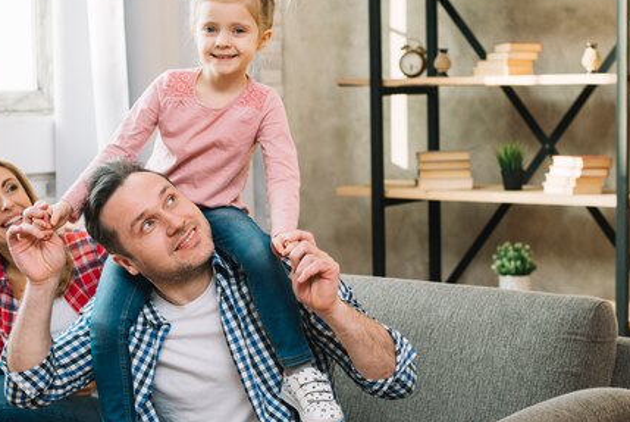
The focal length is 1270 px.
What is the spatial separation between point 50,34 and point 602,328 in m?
2.88

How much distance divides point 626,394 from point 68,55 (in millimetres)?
2827

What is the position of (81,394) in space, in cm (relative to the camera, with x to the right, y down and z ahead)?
(-49, 39, 269)

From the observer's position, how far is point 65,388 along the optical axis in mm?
2282

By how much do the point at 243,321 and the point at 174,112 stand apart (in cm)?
63

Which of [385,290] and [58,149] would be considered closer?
[385,290]

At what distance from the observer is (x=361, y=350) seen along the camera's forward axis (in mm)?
2092

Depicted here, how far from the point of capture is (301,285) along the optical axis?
2.05 metres

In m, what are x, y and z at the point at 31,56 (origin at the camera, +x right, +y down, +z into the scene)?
(-1.03, -0.56, 4.63)

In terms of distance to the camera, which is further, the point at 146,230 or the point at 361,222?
the point at 361,222

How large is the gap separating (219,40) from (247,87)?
0.15 metres

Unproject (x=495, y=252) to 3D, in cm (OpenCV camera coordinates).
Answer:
(75, 17, 532)

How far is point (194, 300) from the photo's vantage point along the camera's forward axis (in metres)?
2.29

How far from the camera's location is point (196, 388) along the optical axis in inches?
88.4

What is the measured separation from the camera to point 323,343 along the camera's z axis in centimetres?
223

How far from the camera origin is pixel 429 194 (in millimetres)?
4914

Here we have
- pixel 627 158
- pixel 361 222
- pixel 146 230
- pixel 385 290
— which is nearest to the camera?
pixel 146 230

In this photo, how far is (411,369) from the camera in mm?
2175

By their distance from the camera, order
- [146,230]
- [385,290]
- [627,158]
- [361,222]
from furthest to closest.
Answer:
[361,222] > [627,158] > [385,290] > [146,230]

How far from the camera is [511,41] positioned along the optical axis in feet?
17.0

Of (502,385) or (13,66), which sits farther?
(13,66)

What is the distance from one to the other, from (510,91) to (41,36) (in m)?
1.82

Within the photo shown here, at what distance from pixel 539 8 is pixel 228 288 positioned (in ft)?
10.4
